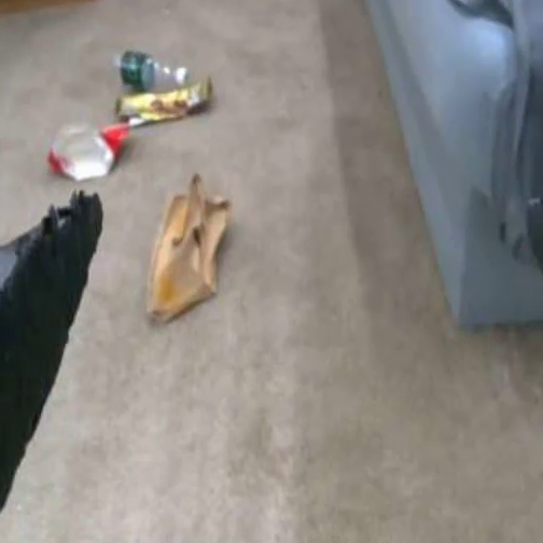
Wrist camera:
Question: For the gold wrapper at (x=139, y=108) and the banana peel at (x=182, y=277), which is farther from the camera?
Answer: Of the gold wrapper at (x=139, y=108) and the banana peel at (x=182, y=277), the camera is farther from the gold wrapper.

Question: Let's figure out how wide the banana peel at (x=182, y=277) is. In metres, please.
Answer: The physical width of the banana peel at (x=182, y=277) comes out to 0.093 metres.

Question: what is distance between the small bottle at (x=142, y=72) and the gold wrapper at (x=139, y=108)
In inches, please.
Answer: The distance separating the small bottle at (x=142, y=72) and the gold wrapper at (x=139, y=108) is roughly 3.4 inches.

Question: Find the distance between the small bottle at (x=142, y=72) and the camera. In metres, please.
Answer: The small bottle at (x=142, y=72) appears at a camera distance of 1.155 metres.

